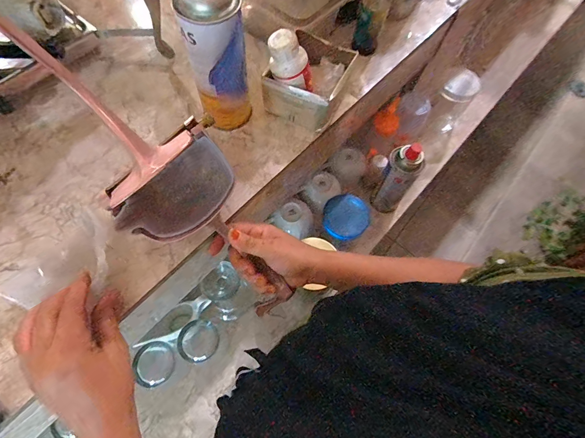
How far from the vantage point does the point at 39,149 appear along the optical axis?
42.9cm

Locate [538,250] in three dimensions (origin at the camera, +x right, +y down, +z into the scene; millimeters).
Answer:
(1209, 155, 1608)

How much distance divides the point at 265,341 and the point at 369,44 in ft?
1.82

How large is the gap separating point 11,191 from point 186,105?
0.24 meters

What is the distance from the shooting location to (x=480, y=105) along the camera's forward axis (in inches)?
34.97

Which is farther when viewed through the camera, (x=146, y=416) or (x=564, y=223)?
(x=564, y=223)

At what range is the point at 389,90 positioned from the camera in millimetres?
705

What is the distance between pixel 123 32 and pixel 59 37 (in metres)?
0.09

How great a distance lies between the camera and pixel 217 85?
1.246 feet

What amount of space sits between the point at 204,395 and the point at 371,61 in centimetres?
63.6

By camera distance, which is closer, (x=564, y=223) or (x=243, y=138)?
(x=243, y=138)

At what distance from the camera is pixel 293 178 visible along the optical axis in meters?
0.69

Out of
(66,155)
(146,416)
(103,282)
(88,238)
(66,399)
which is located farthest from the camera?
(146,416)

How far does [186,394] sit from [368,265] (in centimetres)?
41.4

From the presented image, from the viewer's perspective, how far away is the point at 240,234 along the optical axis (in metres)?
0.38

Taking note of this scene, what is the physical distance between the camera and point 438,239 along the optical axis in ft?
5.89

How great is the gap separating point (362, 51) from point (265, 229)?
0.34 metres

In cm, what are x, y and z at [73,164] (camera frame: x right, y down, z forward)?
(-28.1, -6.9, 42.0)

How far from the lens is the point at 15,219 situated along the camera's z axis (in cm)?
38.8

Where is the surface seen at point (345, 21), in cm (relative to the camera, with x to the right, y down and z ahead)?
(8.2, -30.8, 50.9)

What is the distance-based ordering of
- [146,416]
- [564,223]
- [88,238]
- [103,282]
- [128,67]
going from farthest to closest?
[564,223] > [146,416] > [128,67] > [88,238] > [103,282]

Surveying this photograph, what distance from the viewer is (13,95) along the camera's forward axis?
1.425ft

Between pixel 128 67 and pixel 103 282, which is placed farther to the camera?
pixel 128 67
